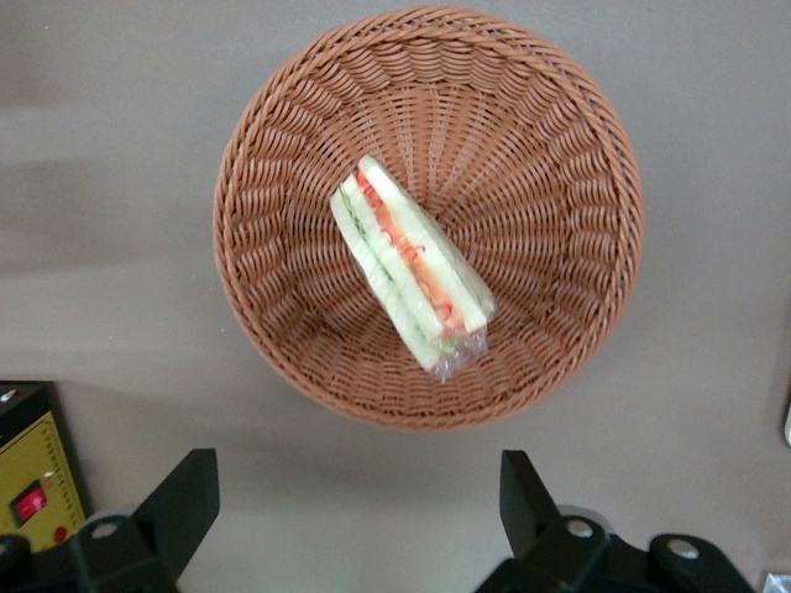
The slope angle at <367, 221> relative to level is 50°.
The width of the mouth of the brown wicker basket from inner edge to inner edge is 11 in.
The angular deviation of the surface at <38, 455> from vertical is 2°.
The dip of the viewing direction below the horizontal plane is 70°.
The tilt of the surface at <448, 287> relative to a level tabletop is 42°.
